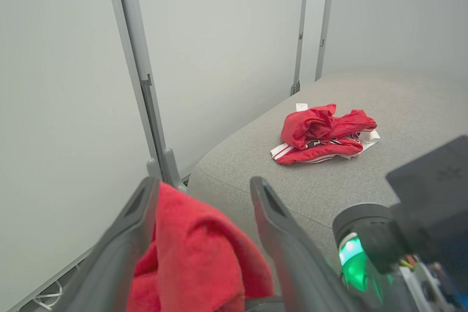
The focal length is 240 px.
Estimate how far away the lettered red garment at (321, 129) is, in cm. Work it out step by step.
Real span ≈ 10.3 cm
Edges: (317, 107), (328, 159)
Span in the image = sqrt((328 - 317)^2 + (159 - 107)^2) = 53 px
Depth = focal length * real span / span in the image = 240 * 10.3 / 53 = 46.6 cm
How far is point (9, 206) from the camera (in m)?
0.52
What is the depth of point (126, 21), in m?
0.61
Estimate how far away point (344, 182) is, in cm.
42.7
